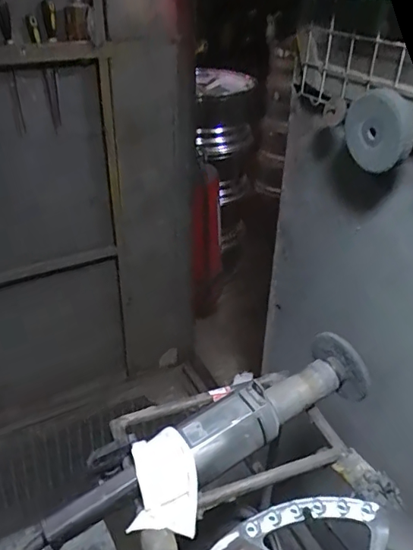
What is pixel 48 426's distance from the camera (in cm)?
153.9

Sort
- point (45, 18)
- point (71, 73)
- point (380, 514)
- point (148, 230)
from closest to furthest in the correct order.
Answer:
point (380, 514) → point (45, 18) → point (71, 73) → point (148, 230)

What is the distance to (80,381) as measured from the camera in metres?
1.821

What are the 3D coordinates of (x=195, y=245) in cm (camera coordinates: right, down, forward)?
(-3.7, -10.0, 167.4)

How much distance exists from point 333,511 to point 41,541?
0.369 meters

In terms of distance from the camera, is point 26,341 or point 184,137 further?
point 26,341

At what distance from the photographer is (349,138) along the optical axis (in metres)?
0.784

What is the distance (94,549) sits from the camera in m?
1.293

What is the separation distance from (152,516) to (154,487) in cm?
3.5

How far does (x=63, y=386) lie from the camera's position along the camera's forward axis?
1.808 meters

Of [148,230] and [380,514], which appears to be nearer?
[380,514]

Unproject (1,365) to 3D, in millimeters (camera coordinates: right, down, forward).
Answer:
(-685, 301, 1639)

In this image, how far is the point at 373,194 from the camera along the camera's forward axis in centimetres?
85.0

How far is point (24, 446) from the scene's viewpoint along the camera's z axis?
4.965 ft

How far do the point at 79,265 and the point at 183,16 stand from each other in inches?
30.19

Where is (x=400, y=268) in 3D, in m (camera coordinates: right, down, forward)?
(0.327, -0.010, 0.837)

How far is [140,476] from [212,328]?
4.050ft

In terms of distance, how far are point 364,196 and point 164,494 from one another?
58.3cm

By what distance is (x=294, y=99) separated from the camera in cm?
92.7

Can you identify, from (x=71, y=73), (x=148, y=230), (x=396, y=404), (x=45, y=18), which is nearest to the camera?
(x=396, y=404)

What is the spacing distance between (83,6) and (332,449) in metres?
1.097

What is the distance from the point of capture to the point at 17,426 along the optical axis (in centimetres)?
153.2
